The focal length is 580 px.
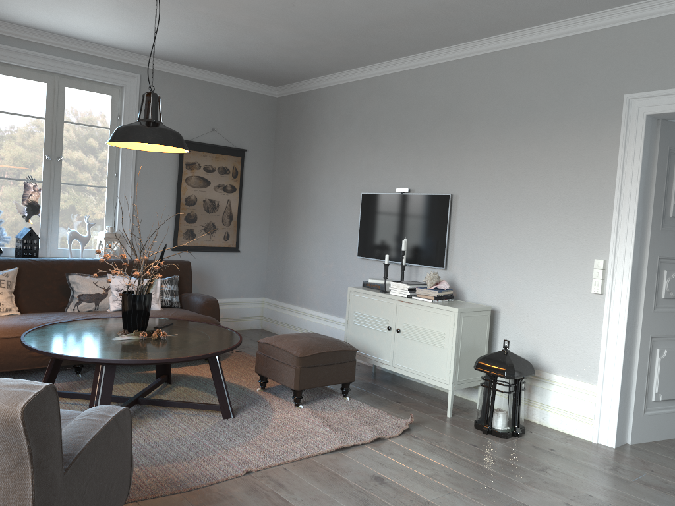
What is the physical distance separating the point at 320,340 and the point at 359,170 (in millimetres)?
2013

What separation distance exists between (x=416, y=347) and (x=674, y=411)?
174cm

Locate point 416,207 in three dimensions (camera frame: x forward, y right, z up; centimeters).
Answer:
(494, 67, 35)

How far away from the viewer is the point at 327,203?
19.4 feet

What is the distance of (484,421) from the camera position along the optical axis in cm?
377

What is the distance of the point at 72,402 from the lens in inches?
147

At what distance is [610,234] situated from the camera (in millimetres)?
3711

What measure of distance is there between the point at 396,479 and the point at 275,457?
65cm

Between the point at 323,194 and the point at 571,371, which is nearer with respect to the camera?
the point at 571,371

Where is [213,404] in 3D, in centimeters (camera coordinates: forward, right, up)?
(368, -78, -98)

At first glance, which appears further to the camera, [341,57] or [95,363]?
[341,57]

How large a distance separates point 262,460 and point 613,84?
10.2ft

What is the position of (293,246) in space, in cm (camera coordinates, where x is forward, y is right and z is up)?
(635, -48, 3)

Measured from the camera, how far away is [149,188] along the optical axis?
5.80 metres

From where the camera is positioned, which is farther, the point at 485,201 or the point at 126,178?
the point at 126,178

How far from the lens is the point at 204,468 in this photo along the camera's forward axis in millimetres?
2926

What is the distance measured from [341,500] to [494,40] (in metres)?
3.38

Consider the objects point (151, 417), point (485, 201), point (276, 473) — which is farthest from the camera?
point (485, 201)

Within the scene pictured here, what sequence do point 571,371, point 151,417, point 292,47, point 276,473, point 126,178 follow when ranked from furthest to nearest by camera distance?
point 126,178 → point 292,47 → point 571,371 → point 151,417 → point 276,473

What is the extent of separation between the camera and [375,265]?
17.6 feet

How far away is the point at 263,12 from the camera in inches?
164

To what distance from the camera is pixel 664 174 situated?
3681 millimetres

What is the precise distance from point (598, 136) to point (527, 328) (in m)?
1.39
